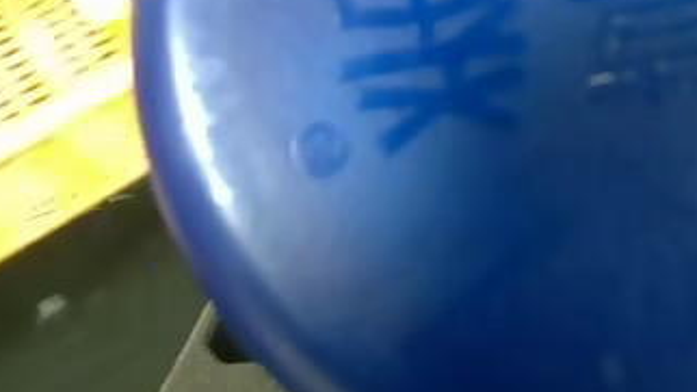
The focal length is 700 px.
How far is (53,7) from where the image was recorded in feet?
0.87

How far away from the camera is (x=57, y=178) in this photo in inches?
8.91

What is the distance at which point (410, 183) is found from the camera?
60mm

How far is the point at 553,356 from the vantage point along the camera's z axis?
0.06 meters

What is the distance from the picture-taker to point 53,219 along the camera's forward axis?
0.808 ft

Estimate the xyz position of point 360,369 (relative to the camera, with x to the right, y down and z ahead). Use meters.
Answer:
(0.001, 0.014, 0.058)

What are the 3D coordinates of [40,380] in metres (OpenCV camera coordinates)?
(-0.098, 0.059, 0.238)

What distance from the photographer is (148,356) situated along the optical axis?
24.1cm

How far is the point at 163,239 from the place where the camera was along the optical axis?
251mm

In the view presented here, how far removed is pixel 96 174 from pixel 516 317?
20.6 centimetres

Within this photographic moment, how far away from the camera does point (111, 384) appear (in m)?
0.24

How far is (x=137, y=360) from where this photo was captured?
0.788 feet

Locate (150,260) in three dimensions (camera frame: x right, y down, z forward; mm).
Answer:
(-67, 22, 249)
